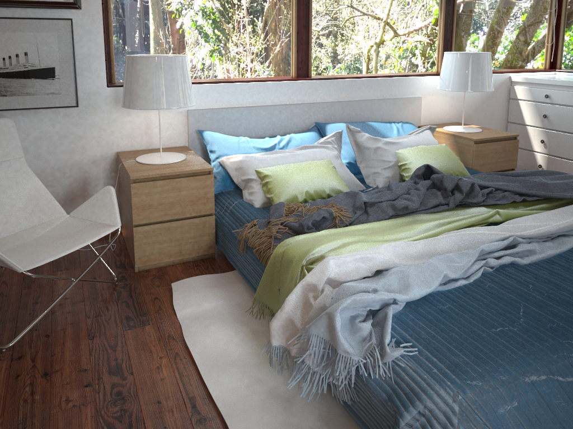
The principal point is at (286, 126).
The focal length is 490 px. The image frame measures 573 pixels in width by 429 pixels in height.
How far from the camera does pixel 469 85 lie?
3485mm

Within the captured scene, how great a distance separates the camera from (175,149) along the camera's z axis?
9.95 ft

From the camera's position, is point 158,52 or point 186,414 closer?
point 186,414

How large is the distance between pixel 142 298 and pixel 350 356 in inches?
47.8

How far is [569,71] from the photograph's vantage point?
14.5ft

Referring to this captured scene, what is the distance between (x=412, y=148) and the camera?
3088 millimetres

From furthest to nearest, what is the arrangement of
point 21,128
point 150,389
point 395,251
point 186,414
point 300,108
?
point 300,108
point 21,128
point 395,251
point 150,389
point 186,414

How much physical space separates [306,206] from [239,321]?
0.62m

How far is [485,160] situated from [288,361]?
7.36 ft

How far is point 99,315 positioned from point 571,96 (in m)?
3.61

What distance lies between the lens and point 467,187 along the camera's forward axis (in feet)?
7.75

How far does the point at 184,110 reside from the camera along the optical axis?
312cm

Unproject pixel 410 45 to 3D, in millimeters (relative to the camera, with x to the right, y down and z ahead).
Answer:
(1006, -655, 3963)

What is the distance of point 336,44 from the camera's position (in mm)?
3671

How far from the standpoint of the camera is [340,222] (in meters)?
2.25

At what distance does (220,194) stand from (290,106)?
845 mm

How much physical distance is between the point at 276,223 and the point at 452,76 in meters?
1.97

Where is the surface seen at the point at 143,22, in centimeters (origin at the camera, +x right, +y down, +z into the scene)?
(-90, -65, 307)

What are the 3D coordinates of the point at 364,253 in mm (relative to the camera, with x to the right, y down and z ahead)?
(284, 466, 1778)

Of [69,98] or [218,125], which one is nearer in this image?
[69,98]

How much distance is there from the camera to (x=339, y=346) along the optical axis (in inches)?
55.8

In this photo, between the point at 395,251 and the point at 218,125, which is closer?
the point at 395,251

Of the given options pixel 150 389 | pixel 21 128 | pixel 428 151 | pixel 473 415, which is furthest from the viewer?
pixel 428 151
